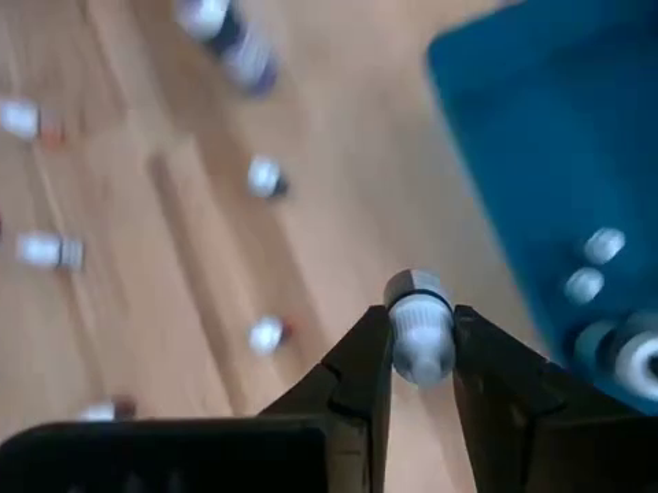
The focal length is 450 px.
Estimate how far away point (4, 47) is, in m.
0.398
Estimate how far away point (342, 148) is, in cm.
34.3
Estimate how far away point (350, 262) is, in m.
0.331
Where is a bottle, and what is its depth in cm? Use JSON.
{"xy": [239, 52], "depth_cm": 30.1}
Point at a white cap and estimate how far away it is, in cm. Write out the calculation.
Pixel: (586, 282)
Edge pixels: (573, 273), (596, 297)
Apparent span = sqrt((596 - 573)^2 + (297 - 273)^2) = 33 px
Actual span ≈ 1.9 cm
Depth = focal length * actual span / apparent span = 450 * 1.9 / 33 = 25.9 cm
